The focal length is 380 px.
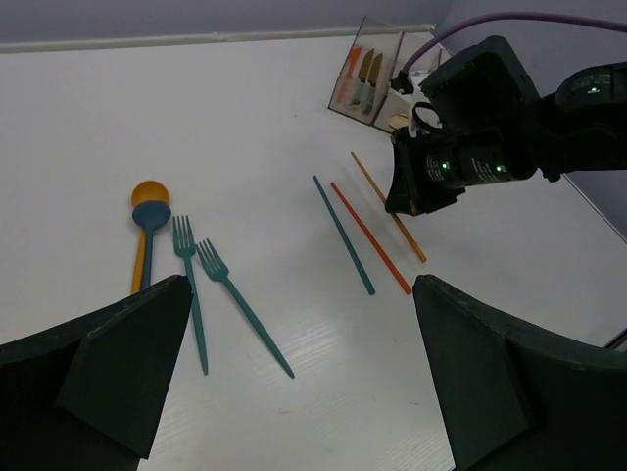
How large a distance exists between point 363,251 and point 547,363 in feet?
1.420

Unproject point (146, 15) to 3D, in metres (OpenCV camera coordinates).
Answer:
(-0.273, -0.362, 0.609)

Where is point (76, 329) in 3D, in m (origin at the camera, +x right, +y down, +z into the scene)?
(-0.058, 0.021, 0.092)

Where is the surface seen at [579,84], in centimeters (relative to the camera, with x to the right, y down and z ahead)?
(20.4, -12.1, 29.3)

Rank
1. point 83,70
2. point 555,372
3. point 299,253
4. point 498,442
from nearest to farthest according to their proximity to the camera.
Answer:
1. point 555,372
2. point 498,442
3. point 299,253
4. point 83,70

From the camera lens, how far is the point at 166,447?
1.085 feet

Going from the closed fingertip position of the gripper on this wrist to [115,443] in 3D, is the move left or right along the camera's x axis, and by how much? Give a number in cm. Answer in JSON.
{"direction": "left", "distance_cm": 4.5}

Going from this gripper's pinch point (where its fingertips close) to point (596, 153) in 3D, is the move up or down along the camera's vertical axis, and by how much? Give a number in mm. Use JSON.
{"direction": "up", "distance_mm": 81}

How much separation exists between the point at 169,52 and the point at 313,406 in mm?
566

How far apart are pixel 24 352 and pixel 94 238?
0.383 metres

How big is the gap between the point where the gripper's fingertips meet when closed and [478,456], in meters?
0.081

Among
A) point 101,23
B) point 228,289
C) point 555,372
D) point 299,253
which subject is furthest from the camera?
point 101,23

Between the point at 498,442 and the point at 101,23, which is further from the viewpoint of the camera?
the point at 101,23

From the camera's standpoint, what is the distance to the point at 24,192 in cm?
41.7

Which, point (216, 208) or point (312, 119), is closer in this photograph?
point (216, 208)

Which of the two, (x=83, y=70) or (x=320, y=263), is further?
(x=83, y=70)

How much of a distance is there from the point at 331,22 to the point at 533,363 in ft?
2.800

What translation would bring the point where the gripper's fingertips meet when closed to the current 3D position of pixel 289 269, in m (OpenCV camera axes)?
(-0.026, 0.017, 0.306)

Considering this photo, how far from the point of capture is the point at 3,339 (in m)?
0.340

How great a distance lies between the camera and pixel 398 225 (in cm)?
53.8

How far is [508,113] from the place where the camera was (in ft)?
1.000

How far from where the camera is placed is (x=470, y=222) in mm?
581

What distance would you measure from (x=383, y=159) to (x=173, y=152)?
310 mm

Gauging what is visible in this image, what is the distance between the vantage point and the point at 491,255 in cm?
55.7

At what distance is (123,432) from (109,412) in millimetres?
11

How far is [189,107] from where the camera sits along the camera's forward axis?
0.552 m

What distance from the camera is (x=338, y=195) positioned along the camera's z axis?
0.537 m
